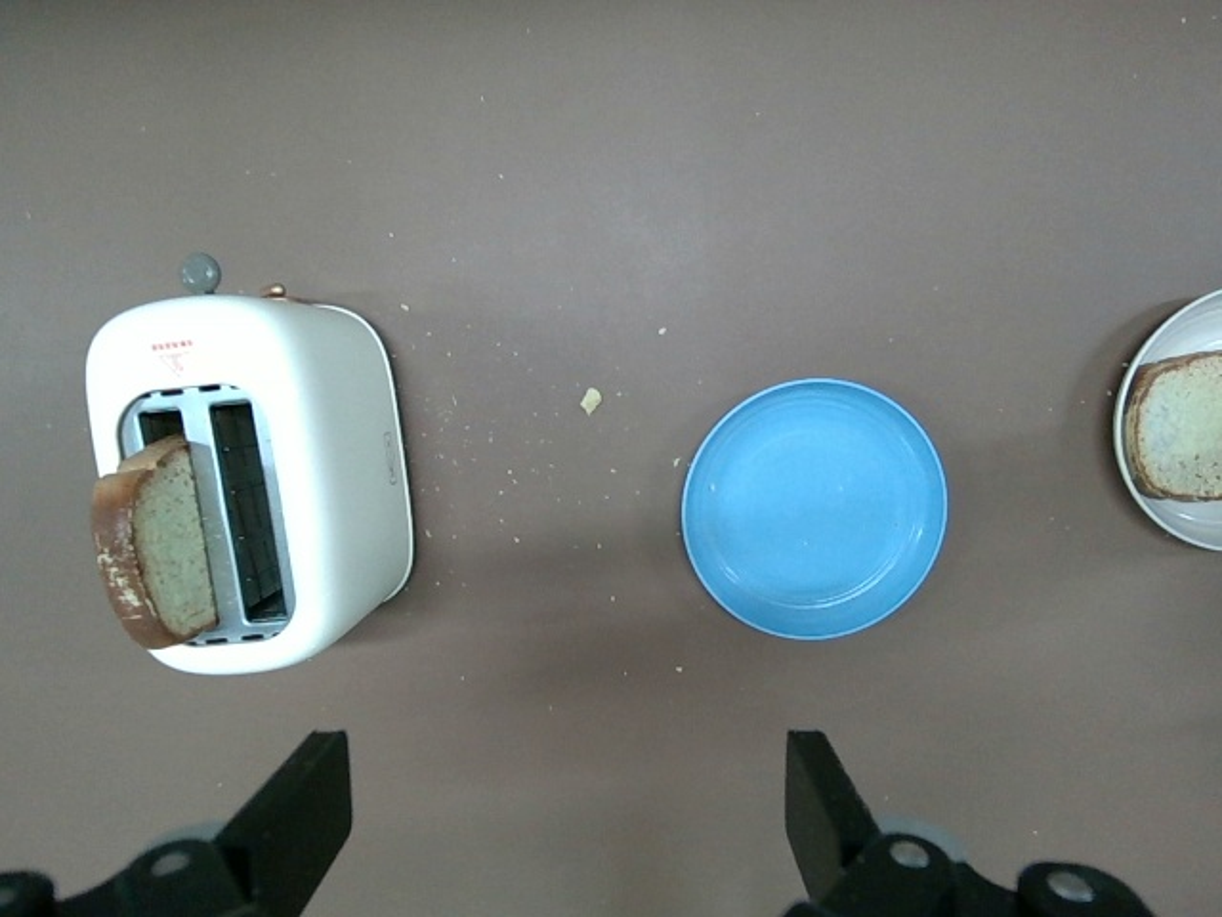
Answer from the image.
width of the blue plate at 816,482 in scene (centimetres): 19.7
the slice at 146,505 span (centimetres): 10.2
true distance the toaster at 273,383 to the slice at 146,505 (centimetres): 9.0
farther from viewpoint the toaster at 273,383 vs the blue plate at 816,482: blue plate
